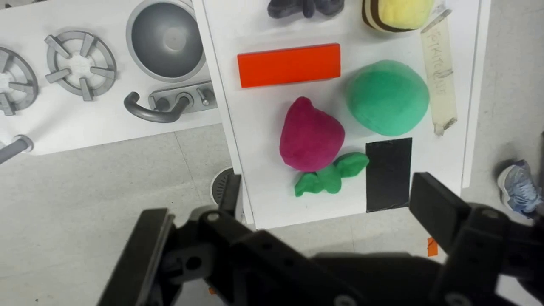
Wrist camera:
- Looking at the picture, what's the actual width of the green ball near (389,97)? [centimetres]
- Just about 6.5 cm.
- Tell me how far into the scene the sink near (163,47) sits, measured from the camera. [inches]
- About 26.0 in.
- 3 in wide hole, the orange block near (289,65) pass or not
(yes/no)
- Yes.
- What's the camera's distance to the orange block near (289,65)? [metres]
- Looks like 0.280 m.
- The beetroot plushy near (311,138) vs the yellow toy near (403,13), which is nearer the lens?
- The yellow toy, it seems.
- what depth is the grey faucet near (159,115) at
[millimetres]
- That's 537 mm.
